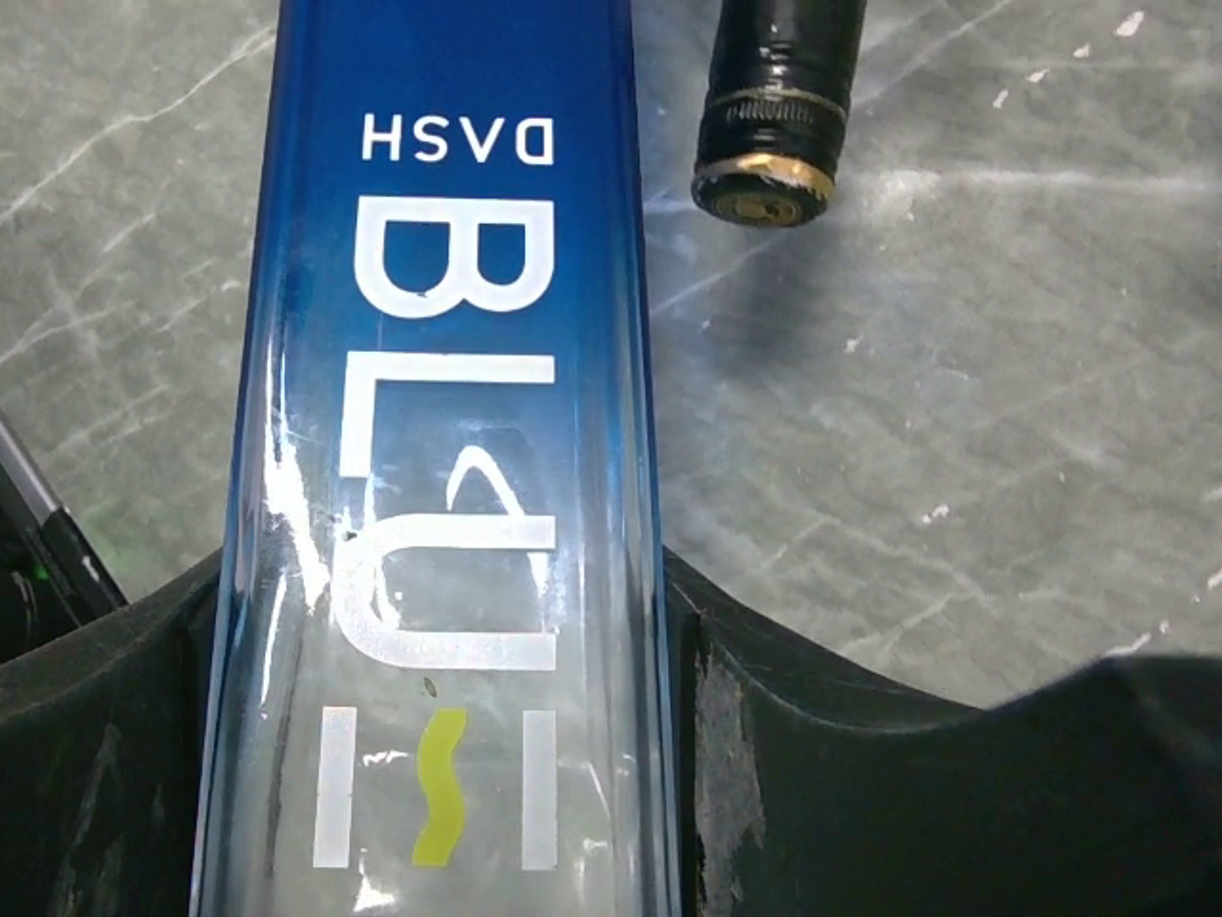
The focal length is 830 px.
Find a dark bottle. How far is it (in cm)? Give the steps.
Location: (787, 39)
Edges: (707, 97), (846, 119)
Apparent size = √((846 − 707)² + (119 − 97)²) = 141 px
True size ≈ 2.8 cm
Depth = focal length × true size / apparent size = 830 × 2.8 / 141 = 16.5 cm
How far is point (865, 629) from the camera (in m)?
0.21
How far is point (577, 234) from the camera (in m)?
0.12
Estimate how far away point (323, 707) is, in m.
0.10
